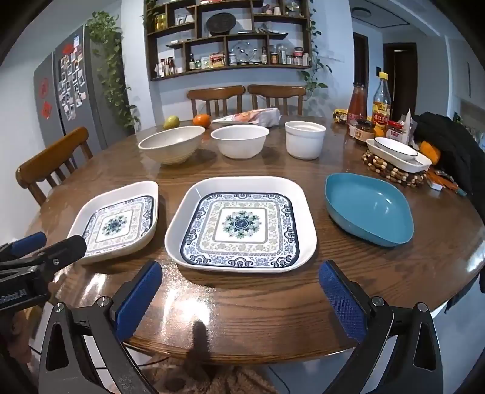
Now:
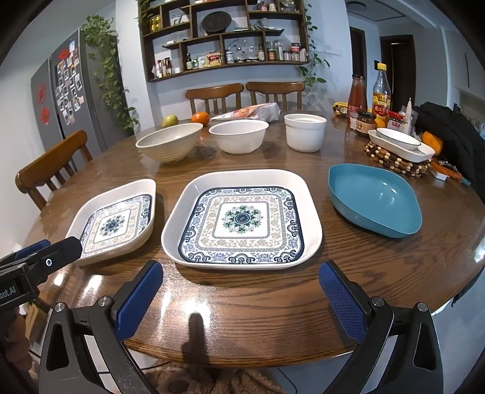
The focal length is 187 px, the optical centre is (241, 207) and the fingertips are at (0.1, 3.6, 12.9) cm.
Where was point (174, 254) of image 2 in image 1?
[177, 256]
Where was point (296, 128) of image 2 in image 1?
[296, 136]
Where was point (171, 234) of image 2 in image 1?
[173, 236]
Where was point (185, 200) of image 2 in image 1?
[187, 204]
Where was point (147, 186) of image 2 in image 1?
[149, 187]
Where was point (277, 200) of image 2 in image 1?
[275, 207]
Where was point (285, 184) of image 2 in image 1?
[283, 191]
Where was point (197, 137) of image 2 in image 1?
[198, 141]
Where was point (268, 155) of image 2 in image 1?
[267, 160]
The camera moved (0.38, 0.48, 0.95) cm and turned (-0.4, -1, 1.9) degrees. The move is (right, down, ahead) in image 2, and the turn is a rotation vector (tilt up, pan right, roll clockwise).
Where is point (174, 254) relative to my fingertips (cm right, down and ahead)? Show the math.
In image 1: (177, 256)
Lens distortion: small
Corrected for the turn = (177, 256) rotated by (0.4, 1, -1.9) degrees = (182, 256)
Disparity in x = 182 - 174 = 8 px, too small to triangulate
Depth by eye ≈ 15.4 cm
Right of the camera ≈ -5.8 cm
Down from the camera ≈ 4.2 cm
From the fingertips = (right, down, depth) - fingertips = (-5.8, 4.2, 15.4) - (0.1, 3.6, 12.9) = (-5.9, 0.6, 2.5) cm
Between the fingers? no
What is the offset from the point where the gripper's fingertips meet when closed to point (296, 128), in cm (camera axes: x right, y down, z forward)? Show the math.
In image 1: (296, 136)
Lens distortion: small
Corrected for the turn = (296, 136) rotated by (0.4, 1, -1.9) degrees = (297, 132)
Disparity in y = 132 - 128 = 4 px, too small to triangulate
Depth by eye ≈ 30.3 cm
Right of the camera ≈ 9.9 cm
Down from the camera ≈ -14.0 cm
From the fingertips = (right, down, depth) - fingertips = (9.9, -14.0, 30.3) - (0.1, 3.6, 12.9) = (9.8, -17.6, 17.4) cm
Between the fingers? no
